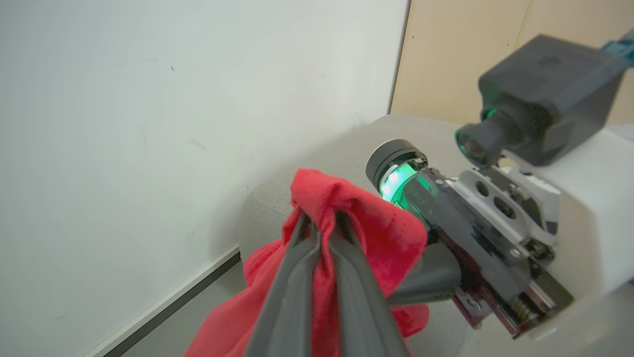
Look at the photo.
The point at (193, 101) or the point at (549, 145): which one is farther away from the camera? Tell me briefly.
The point at (193, 101) lies farther out.
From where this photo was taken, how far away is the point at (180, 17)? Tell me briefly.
Around 462 millimeters.
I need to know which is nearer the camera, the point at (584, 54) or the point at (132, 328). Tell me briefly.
The point at (584, 54) sits closer.
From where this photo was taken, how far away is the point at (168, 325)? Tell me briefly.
The camera is 630 millimeters from the point at (168, 325).
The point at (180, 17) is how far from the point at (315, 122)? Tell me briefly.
Approximately 589 millimeters.
